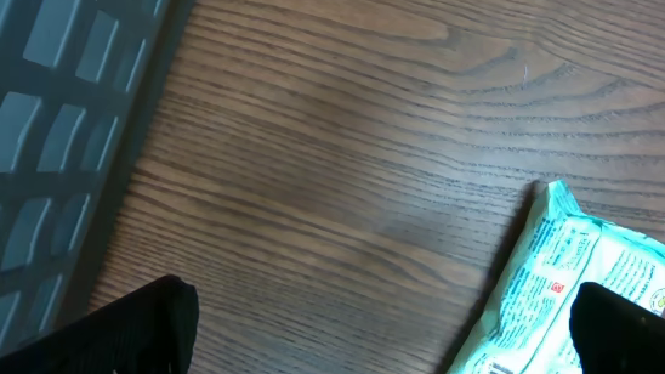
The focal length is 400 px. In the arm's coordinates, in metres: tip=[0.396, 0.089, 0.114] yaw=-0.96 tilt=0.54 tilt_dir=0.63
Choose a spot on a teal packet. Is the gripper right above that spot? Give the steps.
Teal packet: at (577, 249)
Spot straight below the gripper: (381, 241)
Error right in the picture: about 0.092 m
Error up in the picture: about 0.000 m
Picture right, in the arm's axes = (cos(yaw), sin(yaw)) = (cos(-0.96), sin(-0.96)) = (0.574, -0.819)
Picture up, in the arm's axes = (-sin(yaw), cos(yaw)) = (0.819, 0.574)
Move = error right * picture right + error up * picture up = 0.092 * (0.574, -0.819) + 0.000 * (0.819, 0.574) = (0.053, -0.075) m
New position = tip + move = (0.396, 0.089) + (0.053, -0.075) = (0.449, 0.014) m
Length of the move = sqrt(0.053^2 + (-0.075)^2) = 0.092 m
Lined up (within 0.02 m)? 0.092 >= 0.02, so no
